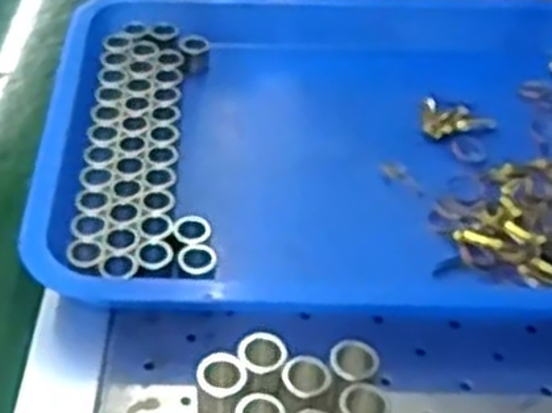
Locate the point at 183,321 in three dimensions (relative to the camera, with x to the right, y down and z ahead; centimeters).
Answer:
(-4.9, 6.0, 53.6)

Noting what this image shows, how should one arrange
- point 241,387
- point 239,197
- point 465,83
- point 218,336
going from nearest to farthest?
point 241,387 → point 218,336 → point 239,197 → point 465,83

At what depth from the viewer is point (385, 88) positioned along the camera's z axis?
2.235 feet

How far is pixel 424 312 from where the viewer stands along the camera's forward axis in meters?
0.55

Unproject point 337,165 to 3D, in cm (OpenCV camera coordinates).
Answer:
(3.8, -2.6, 63.2)

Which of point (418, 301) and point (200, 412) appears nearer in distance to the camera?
point (200, 412)

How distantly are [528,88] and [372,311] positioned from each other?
0.23m

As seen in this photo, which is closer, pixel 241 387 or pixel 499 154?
pixel 241 387

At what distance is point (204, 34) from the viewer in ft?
2.33

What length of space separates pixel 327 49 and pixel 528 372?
0.28m

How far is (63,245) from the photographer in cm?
53.1

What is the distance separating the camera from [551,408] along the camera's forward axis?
0.51m

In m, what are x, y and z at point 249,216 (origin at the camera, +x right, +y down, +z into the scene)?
(-0.016, 0.006, 0.602)

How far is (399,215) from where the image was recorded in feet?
1.98

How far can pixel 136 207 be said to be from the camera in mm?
561

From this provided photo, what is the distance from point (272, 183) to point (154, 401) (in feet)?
0.58

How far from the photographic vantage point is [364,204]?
2.003ft

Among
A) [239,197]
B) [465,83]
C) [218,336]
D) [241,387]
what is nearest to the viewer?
[241,387]

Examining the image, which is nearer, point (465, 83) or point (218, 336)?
point (218, 336)

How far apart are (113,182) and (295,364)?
16.4 centimetres

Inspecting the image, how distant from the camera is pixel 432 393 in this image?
0.52 metres

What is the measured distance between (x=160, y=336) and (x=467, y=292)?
16.5cm

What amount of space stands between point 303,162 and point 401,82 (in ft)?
0.33
